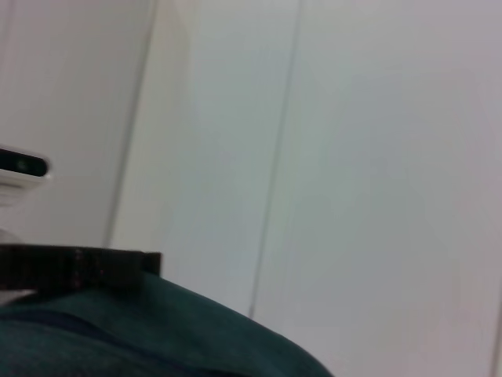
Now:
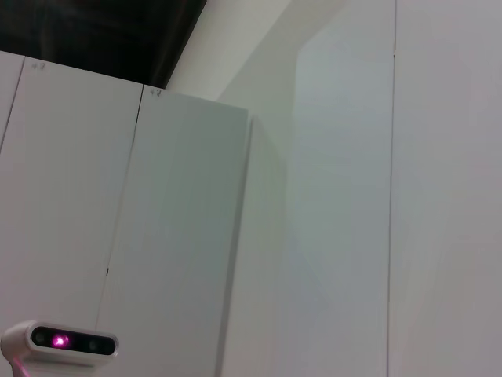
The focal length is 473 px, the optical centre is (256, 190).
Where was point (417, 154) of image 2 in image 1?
[316, 37]
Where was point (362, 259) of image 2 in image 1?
[251, 143]
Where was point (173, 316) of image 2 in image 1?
[57, 193]
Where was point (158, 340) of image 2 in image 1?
[39, 216]
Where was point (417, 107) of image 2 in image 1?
out of view
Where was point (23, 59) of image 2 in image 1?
out of view
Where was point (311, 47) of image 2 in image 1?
out of view
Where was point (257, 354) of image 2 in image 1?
[144, 233]
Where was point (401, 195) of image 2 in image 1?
[295, 80]
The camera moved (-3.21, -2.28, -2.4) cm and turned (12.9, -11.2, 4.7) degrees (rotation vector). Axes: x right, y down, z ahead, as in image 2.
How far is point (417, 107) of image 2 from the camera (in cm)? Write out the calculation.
In image 1: out of view, so can't triangulate
Estimated depth ≈ 75.7 cm
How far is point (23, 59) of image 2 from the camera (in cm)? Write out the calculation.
In image 1: out of view, so can't triangulate
Estimated depth ≈ 152.4 cm
